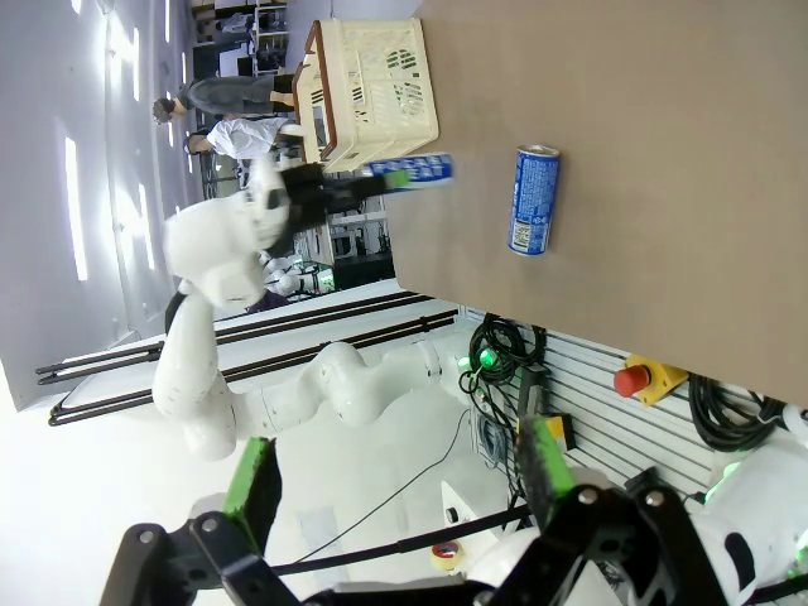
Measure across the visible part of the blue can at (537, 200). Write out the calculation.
Physical size ≈ 5.2 cm
Opposite edges: (512, 198), (554, 202)
Size in the image = √((554 − 512)² + (202 − 198)²) = 42 px
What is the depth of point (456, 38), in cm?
65.9
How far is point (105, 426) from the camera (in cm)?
152.5
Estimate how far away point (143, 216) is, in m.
4.527
